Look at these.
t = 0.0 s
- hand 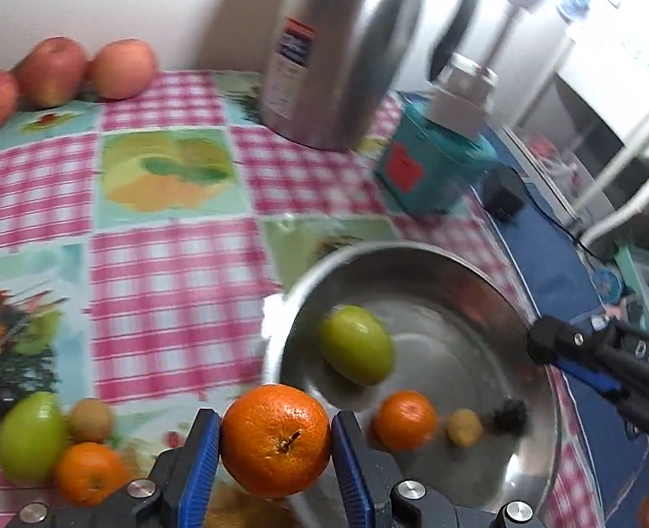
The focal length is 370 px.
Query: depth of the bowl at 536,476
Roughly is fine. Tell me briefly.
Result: Approximately 211 millimetres.
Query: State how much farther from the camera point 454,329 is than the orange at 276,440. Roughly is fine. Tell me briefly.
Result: Approximately 188 millimetres.
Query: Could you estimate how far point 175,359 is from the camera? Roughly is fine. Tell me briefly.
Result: I'd say 199 millimetres.
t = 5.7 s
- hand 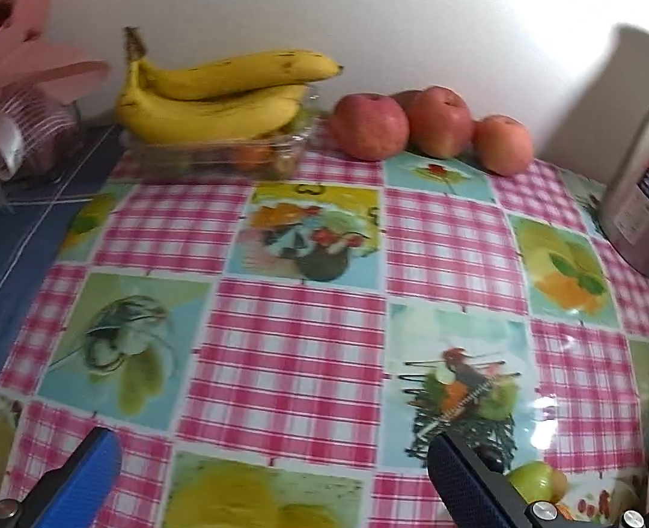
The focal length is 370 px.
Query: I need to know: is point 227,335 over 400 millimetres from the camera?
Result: No.
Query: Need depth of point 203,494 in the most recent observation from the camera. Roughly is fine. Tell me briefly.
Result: The depth is 176 millimetres.
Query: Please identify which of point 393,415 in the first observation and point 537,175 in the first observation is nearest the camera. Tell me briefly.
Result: Point 393,415 in the first observation is the nearer one.
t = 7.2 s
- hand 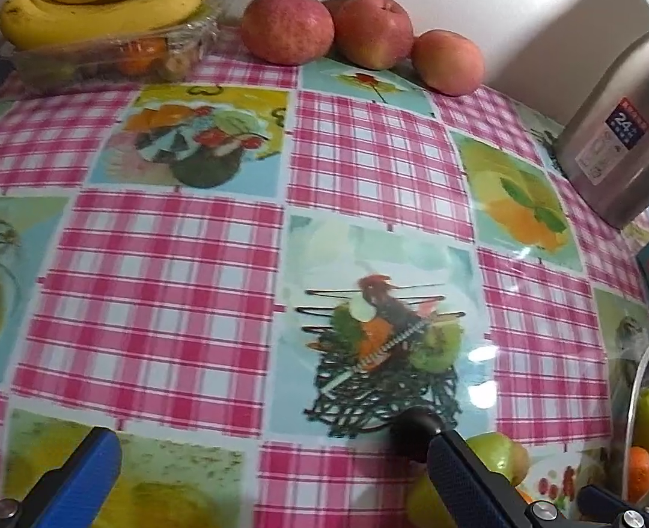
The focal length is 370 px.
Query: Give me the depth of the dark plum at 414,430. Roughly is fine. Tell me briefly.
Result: Looks like 142 millimetres.
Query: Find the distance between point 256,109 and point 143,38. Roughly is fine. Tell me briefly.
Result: Estimated: 106 millimetres.
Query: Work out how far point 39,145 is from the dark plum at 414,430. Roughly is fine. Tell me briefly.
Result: Around 289 millimetres.
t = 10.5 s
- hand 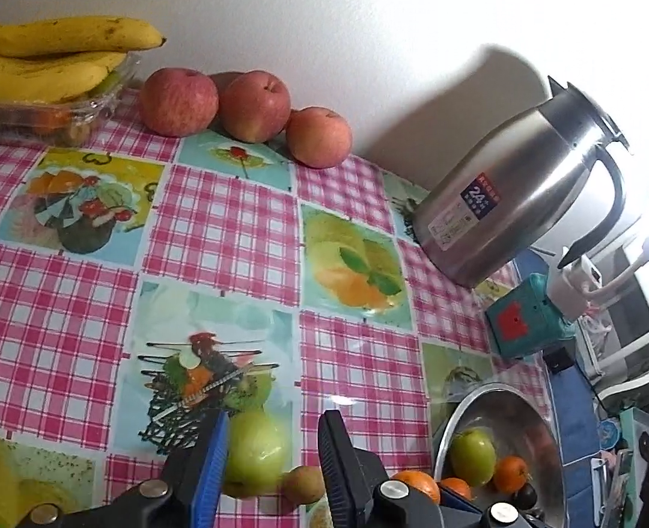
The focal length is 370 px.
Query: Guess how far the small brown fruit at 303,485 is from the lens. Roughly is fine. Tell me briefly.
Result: Around 190 millimetres.
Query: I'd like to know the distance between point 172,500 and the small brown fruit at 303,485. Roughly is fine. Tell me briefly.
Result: Around 146 millimetres.
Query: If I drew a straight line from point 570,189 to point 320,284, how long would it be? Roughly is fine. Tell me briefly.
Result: Looks like 295 millimetres.
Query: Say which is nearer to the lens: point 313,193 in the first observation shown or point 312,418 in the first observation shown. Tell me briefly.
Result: point 312,418 in the first observation shown
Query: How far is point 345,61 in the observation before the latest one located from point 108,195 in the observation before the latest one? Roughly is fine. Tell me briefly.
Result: About 257 millimetres.
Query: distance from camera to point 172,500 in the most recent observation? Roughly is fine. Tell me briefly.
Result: I'd say 67 millimetres.
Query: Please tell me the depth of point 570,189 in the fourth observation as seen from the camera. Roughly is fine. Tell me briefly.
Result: I'd say 335 millimetres.
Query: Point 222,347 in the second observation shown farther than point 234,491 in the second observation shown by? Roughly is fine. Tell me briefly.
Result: That's about 59 millimetres.
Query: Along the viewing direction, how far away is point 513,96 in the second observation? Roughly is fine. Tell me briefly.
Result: It's roughly 378 millimetres from the lens.
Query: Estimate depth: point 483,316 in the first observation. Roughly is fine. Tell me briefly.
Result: 286 millimetres.
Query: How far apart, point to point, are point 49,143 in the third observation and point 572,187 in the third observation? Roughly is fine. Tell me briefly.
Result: About 468 millimetres apart.
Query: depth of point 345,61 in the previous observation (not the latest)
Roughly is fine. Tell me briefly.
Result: Depth: 325 millimetres.
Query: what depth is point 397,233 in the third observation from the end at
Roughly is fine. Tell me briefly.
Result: 309 millimetres from the camera.
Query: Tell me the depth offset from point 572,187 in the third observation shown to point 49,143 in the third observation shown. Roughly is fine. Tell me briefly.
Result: Something like -127 millimetres.
